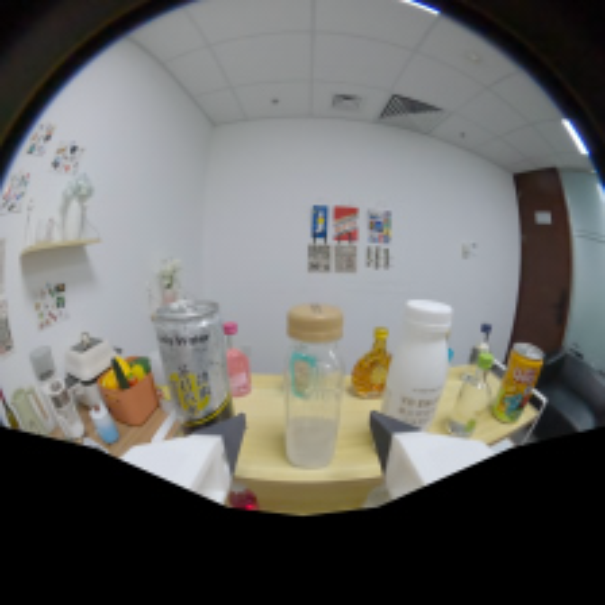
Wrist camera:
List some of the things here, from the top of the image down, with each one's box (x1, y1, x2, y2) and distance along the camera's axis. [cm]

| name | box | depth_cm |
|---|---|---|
| white plastic bottle | [381, 300, 454, 429] | 15.6 |
| silver beverage can | [154, 300, 232, 429] | 14.7 |
| clear bottle with tan lid | [284, 302, 346, 467] | 15.4 |
| pink bottle | [224, 321, 251, 397] | 28.3 |
| amber glass bottle | [351, 327, 392, 397] | 28.1 |
| clear bottle with green cap | [448, 351, 494, 438] | 17.5 |
| orange basket | [97, 373, 159, 427] | 52.4 |

